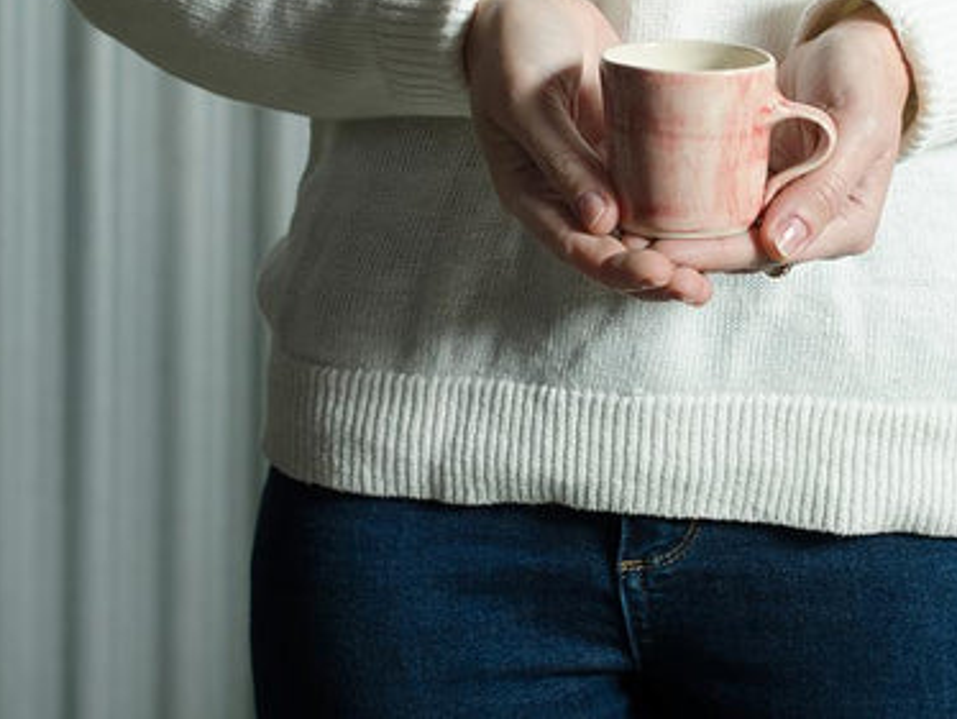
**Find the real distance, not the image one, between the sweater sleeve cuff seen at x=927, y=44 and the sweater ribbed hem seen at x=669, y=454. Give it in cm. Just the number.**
23

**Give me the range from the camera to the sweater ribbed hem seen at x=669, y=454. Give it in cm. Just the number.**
138

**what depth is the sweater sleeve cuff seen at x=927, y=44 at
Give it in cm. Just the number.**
133

